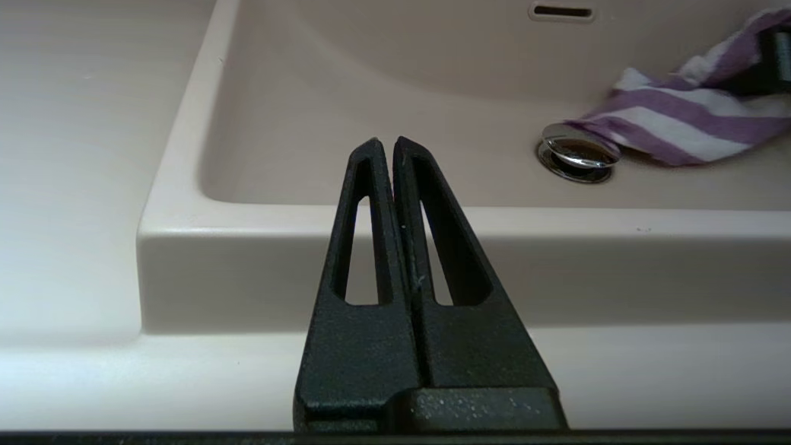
Operator: Looking at the picture, what's the actual width of the drain plug?
Robot: 2.4 in wide.
Operator: Estimate how far from the lens the drain plug is.
Robot: Somewhere near 16.2 in.
Operator: What is the depth value of the towel?
Robot: Estimated at 15.9 in.
